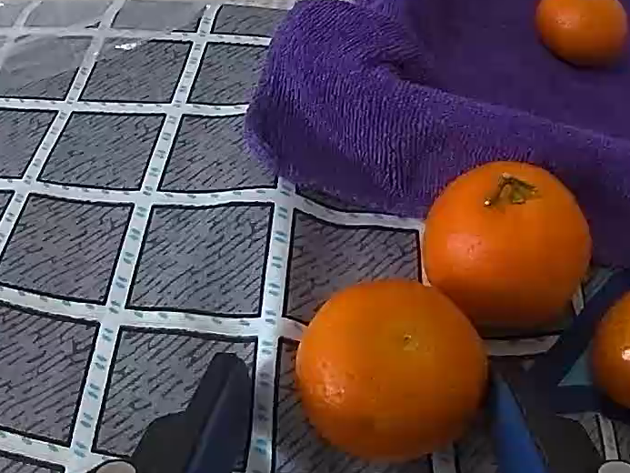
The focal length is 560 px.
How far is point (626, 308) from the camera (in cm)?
12.2
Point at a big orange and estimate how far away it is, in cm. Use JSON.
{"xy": [392, 363], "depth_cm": 10.1}
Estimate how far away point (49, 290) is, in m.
0.131
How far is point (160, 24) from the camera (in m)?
0.202
